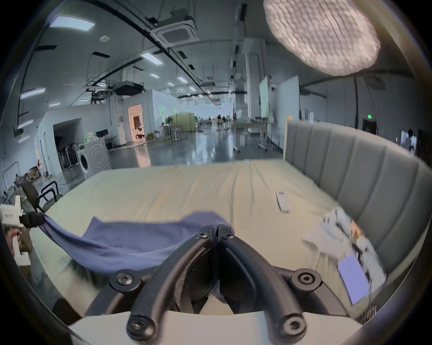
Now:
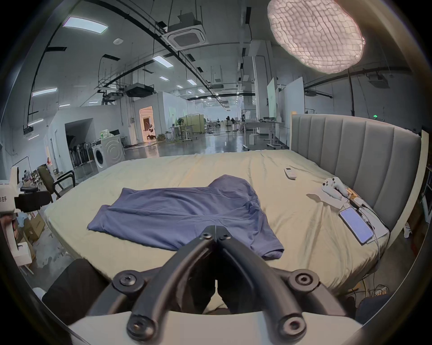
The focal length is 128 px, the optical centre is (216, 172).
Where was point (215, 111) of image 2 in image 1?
[206, 108]
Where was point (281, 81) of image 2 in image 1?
[275, 79]
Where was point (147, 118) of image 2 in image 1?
[137, 117]
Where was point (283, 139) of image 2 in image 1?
[275, 139]
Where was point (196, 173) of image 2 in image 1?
[169, 199]
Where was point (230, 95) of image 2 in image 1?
[222, 93]
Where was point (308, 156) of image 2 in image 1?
[305, 170]
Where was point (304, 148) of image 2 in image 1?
[300, 160]
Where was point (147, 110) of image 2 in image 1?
[137, 108]
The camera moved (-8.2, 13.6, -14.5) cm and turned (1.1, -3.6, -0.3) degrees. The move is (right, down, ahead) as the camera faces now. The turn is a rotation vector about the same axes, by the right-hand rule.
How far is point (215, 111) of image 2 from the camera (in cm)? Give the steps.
Match in image 1: (206, 108)
Lens distortion: too large to triangulate
Depth by eye ~ 680.4 cm
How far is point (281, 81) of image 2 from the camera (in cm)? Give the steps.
Match in image 1: (275, 79)
Lens distortion: too large to triangulate
Depth by eye ~ 516.5 cm
